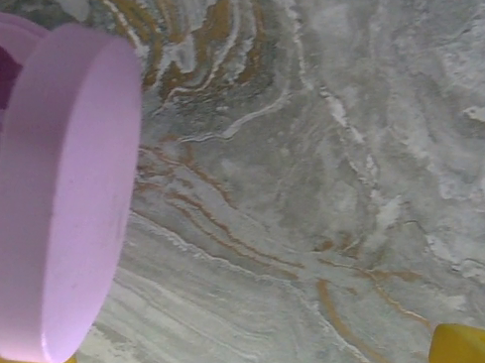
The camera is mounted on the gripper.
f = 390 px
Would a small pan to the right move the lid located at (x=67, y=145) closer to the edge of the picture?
yes

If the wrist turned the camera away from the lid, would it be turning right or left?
right

